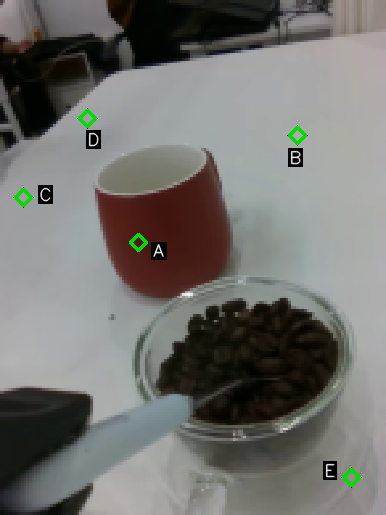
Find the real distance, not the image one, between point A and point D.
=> The distance separating point A and point D is roughly 49.1 centimetres.
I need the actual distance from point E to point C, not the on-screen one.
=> The actual distance between point E and point C is close to 45.7 centimetres.
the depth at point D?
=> In this image, the depth of point D is roughly 75.2 centimetres.
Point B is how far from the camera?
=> From the lens, point B is about 53.9 centimetres away.
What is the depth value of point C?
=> Point C sits 56.1 centimetres from the camera.
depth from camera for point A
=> The depth of point A is 32.0 centimetres.
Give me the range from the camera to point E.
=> Point E appears at a camera distance of 22.7 centimetres.
